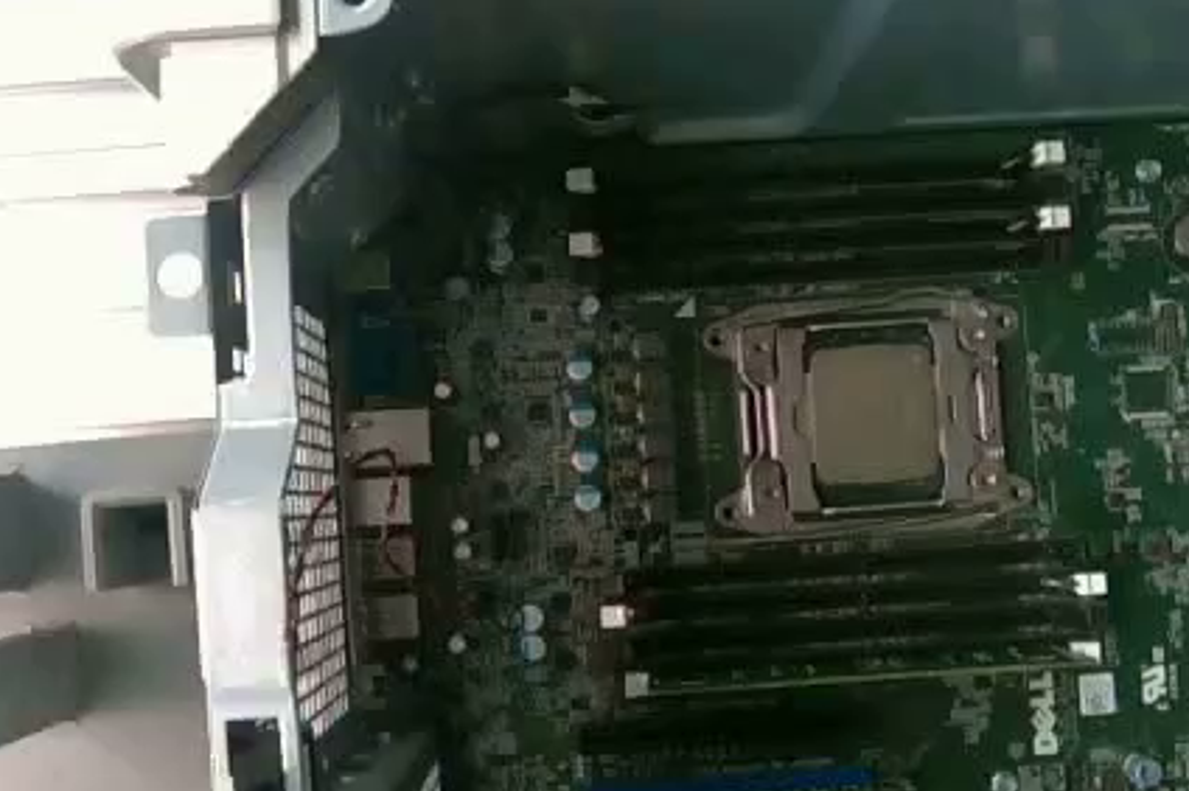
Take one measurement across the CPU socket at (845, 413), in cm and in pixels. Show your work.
Actual size: about 8.4 cm
Opposite edges: (740, 421), (1000, 403)
Apparent size = sqrt((1000 - 740)^2 + (421 - 403)^2) = 261 px
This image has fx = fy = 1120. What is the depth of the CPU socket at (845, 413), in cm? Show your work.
Depth = focal length * actual size / apparent size = 1120 * 8.4 / 261 = 36.0 cm
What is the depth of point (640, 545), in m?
0.36
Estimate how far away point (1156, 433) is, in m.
0.36
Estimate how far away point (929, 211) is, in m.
0.36
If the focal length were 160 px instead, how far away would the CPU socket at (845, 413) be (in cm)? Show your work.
Depth = focal length * actual size / apparent size = 160 * 8.4 / 261 = 5.1 cm
